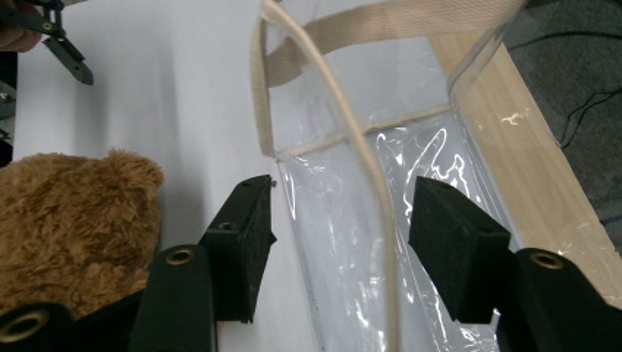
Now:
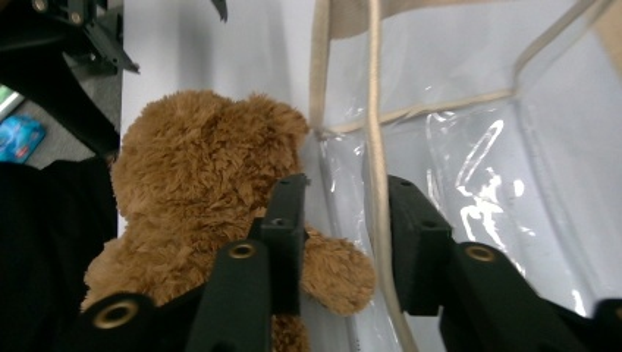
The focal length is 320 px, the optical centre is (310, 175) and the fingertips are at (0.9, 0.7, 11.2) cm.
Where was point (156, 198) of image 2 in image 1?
out of view
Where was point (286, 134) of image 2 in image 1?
[133, 188]
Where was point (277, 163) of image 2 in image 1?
[117, 219]
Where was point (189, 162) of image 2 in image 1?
[13, 230]
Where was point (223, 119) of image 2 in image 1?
[57, 185]
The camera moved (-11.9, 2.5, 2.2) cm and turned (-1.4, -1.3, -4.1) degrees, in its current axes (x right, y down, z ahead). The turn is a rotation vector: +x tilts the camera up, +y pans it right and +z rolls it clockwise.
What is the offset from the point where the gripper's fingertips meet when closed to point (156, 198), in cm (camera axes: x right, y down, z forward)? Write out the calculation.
Same point in image 1: out of view, so can't triangulate
Depth by eye ≈ 18.8 cm
Right of the camera = (x − centre x) × depth / focal length = (156 − 310) × 18.8 / 320 = -9.0 cm
Down from the camera = (y − centre y) × depth / focal length = (198 − 175) × 18.8 / 320 = 1.4 cm
From the fingertips = (right, down, depth) − fingertips = (-9.0, 1.4, 18.8) − (0.9, 0.7, 11.2) = (-9.9, 0.7, 7.6) cm
Would closing now pinch that exact spot? no
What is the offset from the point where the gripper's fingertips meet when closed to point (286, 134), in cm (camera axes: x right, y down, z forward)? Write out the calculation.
Same point in image 1: (133, 188)
Lens distortion: small
Without the rotation = (133, 188) rotated by (1.4, 1.3, 4.1) degrees = (142, 168)
Shift in x = 142 − 286 = -144 px
Pixels from centre = 142 − 310 = -168 px
Depth = (focal length × move right − pixels from centre × move ahead) / shift = (320 × (-11.9) − (-168) × 2.2) / (-144) = (-3808 − (-369.6)) / (-144) = -3438.4 / (-144) = 23.9 cm
Right of the camera = (x − centre x) × depth / focal length = (286 − 310) × 23.9 / 320 = -1.8 cm
Down from the camera = (y − centre y) × depth / focal length = (134 − 175) × 23.9 / 320 = -3.1 cm
From the fingertips = (right, down, depth) − fingertips = (-1.8, -3.1, 23.9) − (0.9, 0.7, 11.2) = (-2.7, -3.8, 12.7) cm
Would closing now pinch that exact spot? no
